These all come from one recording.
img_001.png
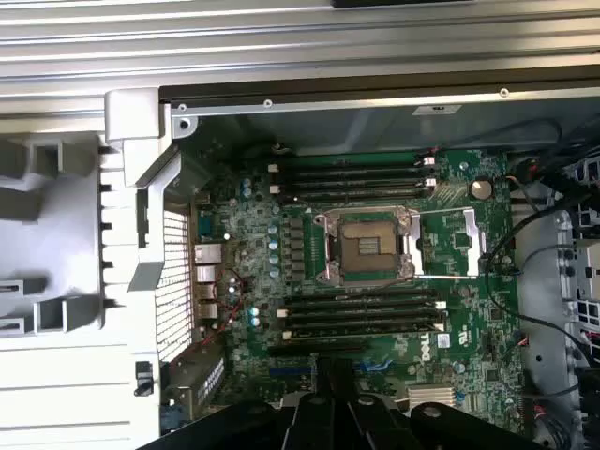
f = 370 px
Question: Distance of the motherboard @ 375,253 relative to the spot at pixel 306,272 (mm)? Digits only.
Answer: 69

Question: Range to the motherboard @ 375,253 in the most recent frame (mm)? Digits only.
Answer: 358

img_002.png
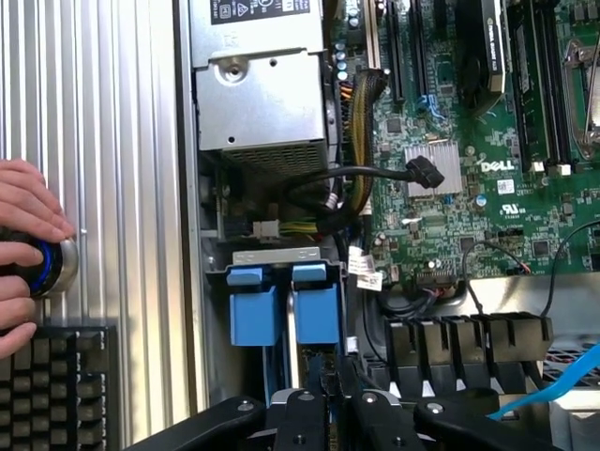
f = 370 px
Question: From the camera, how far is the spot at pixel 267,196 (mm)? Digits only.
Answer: 289

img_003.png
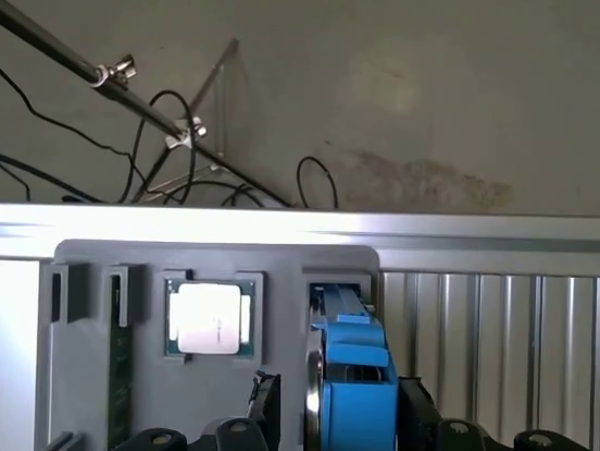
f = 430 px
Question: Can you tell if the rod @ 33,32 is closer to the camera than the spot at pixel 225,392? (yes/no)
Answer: no

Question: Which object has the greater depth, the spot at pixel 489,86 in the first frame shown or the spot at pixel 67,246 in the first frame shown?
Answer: spot at pixel 67,246 in the first frame shown

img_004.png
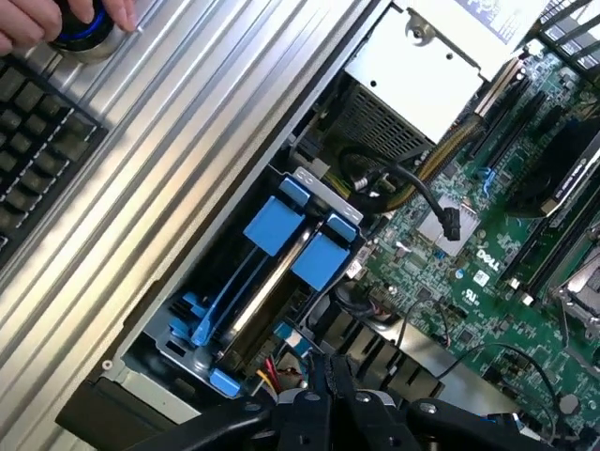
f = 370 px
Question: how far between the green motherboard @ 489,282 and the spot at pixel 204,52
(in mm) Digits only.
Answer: 348

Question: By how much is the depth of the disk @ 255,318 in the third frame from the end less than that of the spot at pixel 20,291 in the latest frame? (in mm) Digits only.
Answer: 156

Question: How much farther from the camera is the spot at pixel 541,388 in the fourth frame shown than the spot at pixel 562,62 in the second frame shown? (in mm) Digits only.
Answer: 49

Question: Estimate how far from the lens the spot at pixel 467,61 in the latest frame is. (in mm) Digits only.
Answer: 192

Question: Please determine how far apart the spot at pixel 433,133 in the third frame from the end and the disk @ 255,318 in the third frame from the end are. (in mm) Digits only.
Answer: 230

